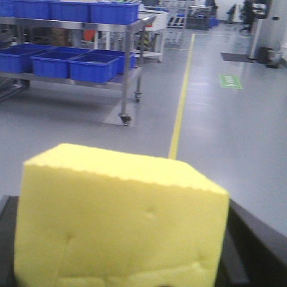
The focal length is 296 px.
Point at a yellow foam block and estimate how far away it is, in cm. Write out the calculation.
Position in the image: (119, 217)
Opposite edges: (16, 215), (227, 215)
Span in the image = 227 - 16 = 211 px
Actual span ≈ 5.7 cm
Distance = focal length * actual span / span in the image = 296 * 5.7 / 211 = 8.0 cm
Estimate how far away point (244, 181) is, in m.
1.975
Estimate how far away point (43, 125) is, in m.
2.674
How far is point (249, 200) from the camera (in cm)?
180.2
